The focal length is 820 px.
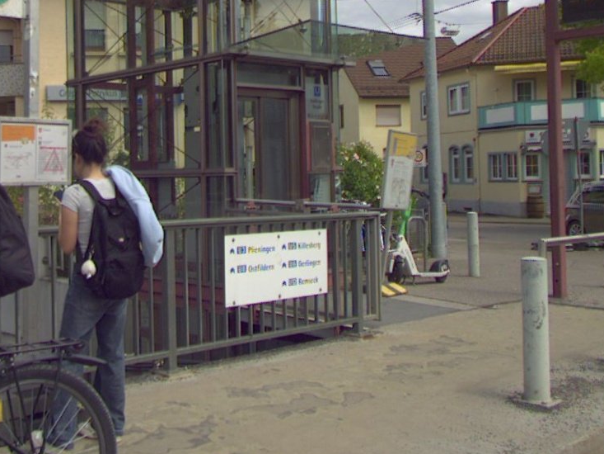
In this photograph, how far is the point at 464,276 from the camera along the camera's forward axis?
11.2 metres

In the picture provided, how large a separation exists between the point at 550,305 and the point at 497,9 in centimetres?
3961

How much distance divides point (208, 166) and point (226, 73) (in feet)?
3.18

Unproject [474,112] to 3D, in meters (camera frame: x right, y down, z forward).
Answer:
(8.11, -5.41, 42.00)

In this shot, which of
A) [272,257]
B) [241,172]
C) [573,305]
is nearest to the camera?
[272,257]

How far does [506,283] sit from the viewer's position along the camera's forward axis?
34.8ft

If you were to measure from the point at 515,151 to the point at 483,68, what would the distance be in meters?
4.33

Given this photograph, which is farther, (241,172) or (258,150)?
(241,172)

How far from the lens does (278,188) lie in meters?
10.0

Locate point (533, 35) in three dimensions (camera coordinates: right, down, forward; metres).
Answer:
(10.83, -8.91, 41.79)

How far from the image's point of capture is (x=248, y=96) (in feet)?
29.1

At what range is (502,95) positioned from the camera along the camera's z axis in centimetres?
4106

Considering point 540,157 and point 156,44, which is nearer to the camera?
point 156,44

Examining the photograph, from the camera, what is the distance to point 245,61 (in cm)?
870

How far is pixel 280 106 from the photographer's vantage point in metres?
9.86

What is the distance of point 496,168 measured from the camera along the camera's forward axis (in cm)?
4090

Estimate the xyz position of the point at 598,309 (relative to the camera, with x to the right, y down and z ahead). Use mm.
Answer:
(2759, 734, 8713)

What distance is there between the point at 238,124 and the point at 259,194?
2290 millimetres

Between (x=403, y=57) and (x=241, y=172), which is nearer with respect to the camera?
(x=241, y=172)

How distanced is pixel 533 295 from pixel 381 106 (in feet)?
148

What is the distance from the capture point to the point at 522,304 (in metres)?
8.88

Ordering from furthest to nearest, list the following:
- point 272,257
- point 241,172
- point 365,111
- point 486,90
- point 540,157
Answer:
1. point 365,111
2. point 486,90
3. point 540,157
4. point 241,172
5. point 272,257

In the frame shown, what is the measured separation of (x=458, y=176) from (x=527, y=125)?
6.70m
